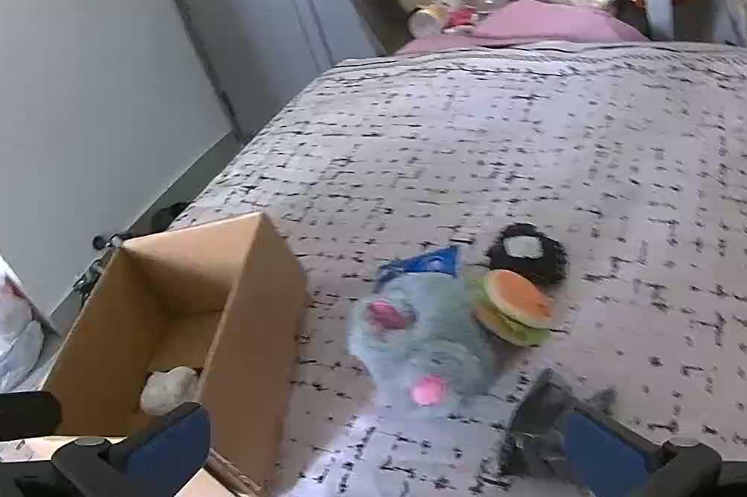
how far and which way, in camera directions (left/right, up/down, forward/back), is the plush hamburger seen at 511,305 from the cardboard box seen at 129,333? right 0.299m; up 0.033m; back 0.116m
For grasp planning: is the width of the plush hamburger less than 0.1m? yep
